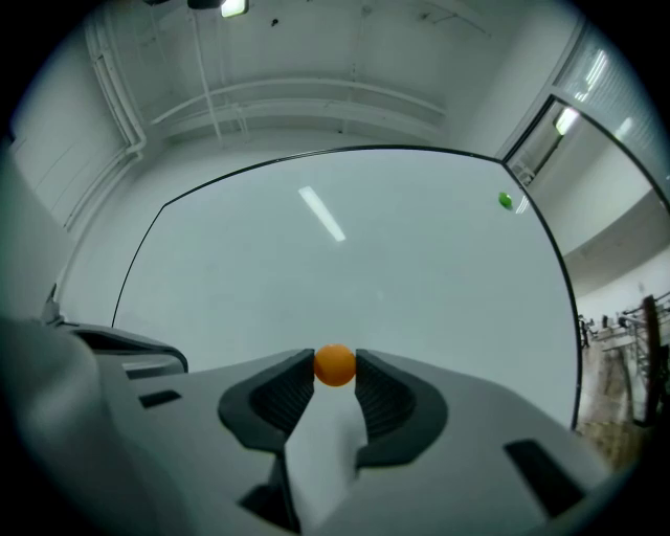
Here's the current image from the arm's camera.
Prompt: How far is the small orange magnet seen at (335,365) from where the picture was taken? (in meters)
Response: roughly 0.097 meters

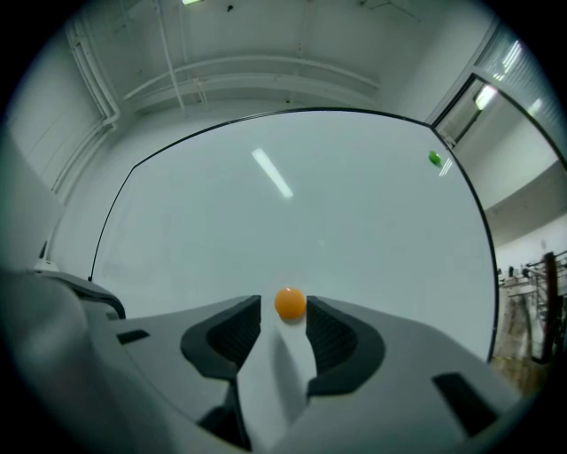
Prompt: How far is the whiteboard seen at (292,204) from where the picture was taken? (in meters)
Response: roughly 0.169 meters

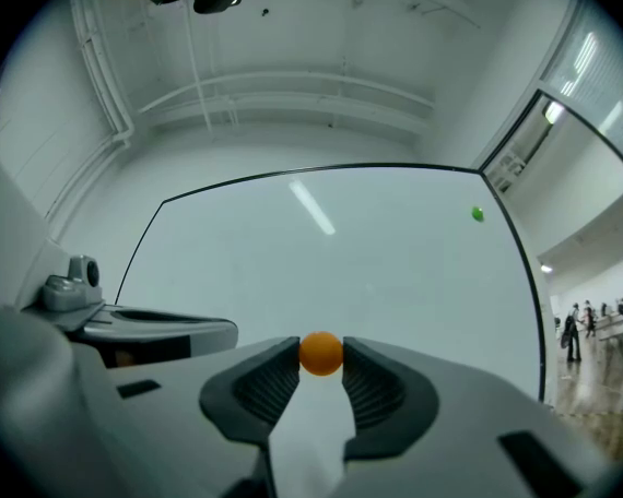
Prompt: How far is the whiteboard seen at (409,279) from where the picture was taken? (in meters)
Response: roughly 0.234 meters

